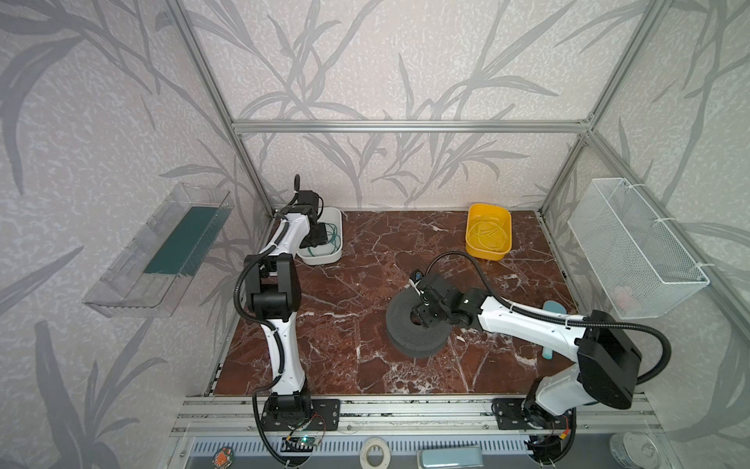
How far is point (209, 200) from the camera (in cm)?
89.4
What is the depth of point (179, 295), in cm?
61.4
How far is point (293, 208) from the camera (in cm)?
76.1
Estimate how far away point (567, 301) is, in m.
0.969
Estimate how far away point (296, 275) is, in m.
0.605
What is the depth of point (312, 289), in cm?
99.8
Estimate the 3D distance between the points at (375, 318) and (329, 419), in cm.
30.0
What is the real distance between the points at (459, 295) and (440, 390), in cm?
32.4
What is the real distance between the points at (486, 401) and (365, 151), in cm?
89.0
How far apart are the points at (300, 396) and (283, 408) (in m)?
0.049
